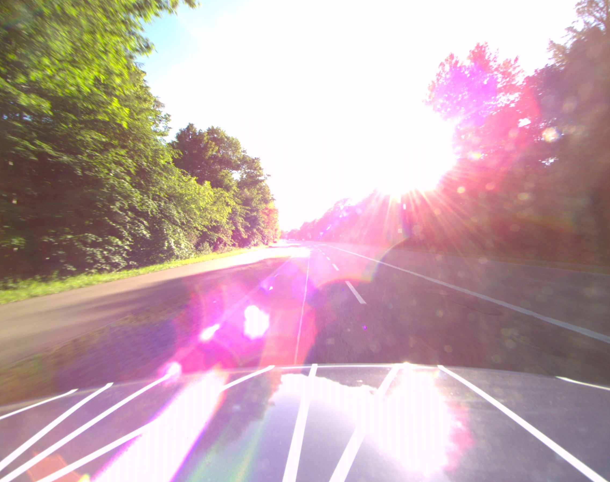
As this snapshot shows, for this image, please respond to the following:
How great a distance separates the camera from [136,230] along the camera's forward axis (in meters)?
12.8

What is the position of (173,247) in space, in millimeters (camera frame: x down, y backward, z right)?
(374, -14910, -7766)

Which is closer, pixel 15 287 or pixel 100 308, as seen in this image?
pixel 100 308

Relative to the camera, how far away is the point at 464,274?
9807 mm

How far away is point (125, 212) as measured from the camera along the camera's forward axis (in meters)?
10.6

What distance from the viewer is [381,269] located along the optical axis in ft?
40.2

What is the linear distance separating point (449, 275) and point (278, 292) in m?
6.89

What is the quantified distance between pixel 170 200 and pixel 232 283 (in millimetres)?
8451

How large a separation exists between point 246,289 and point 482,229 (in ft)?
76.2

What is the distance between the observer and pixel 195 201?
55.2 feet

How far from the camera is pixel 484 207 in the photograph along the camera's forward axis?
1934 centimetres

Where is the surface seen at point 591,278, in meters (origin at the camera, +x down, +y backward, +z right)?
(1.31, -8.19, 10.08)

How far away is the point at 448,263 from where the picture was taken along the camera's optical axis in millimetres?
13566

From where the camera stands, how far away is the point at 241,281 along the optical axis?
9.76 m

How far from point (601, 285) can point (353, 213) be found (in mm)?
71682

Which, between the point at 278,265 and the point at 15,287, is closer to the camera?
the point at 15,287

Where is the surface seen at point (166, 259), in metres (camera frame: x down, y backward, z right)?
(1.14, -15.06, -8.29)

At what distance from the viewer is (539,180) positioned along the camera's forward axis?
1505 cm

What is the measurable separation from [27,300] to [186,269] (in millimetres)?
6808

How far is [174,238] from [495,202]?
24.4m

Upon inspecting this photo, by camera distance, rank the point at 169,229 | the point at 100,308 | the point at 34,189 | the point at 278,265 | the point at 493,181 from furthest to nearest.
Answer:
the point at 493,181 > the point at 278,265 > the point at 169,229 > the point at 34,189 > the point at 100,308

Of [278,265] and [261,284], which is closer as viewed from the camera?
[261,284]

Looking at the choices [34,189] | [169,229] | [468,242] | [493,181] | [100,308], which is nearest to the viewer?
[100,308]
